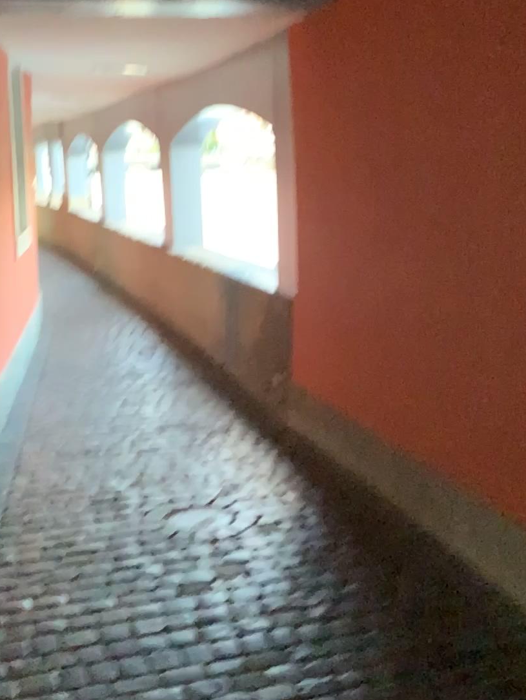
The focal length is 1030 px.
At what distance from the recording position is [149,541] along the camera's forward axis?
148 inches

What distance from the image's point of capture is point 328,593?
10.9 ft

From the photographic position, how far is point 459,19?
129 inches

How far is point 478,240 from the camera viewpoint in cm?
331

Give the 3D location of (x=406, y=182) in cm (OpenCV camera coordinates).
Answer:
(53, -62, 378)

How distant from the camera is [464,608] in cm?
325

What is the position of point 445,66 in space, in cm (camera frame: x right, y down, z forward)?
(62, -95, 341)

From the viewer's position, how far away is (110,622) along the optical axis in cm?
318

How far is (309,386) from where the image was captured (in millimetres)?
5031

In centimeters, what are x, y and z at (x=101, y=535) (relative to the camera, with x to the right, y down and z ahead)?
(-58, 66, 382)

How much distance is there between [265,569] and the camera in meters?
3.51

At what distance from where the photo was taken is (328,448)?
15.5ft

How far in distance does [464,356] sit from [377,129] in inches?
41.2
